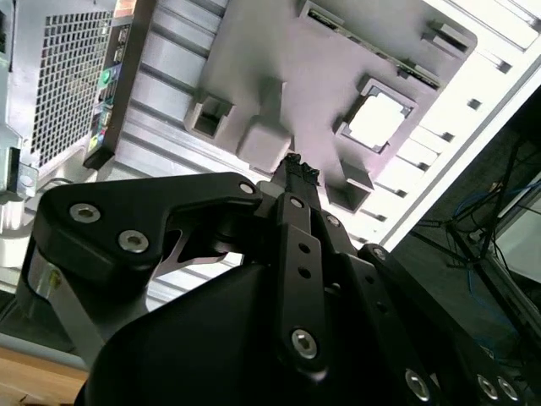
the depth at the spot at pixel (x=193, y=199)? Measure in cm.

The depth is 9.6 cm.

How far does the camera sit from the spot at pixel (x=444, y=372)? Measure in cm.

The spot at pixel (x=444, y=372) sits about 8.4 cm away.

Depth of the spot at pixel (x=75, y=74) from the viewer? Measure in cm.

Looks like 23.9 cm.

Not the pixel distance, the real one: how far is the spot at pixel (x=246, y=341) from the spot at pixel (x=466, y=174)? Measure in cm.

Straight line: 145.6 cm.

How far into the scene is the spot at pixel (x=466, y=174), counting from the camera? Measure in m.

I'd say 1.294 m.

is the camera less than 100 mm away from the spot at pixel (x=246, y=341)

yes

